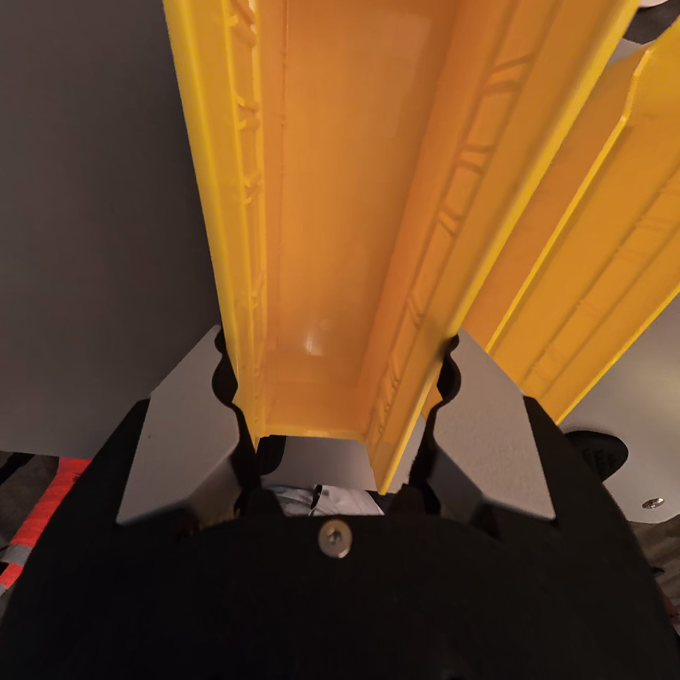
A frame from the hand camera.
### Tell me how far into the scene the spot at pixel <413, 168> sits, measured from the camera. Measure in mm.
182 mm.

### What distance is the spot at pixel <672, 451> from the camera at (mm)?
446 mm.

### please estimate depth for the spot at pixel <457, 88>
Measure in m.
0.134 m.

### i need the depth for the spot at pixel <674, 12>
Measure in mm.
194 mm.

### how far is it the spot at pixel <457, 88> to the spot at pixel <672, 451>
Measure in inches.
24.8 in.

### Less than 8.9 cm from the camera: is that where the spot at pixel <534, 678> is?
Yes.

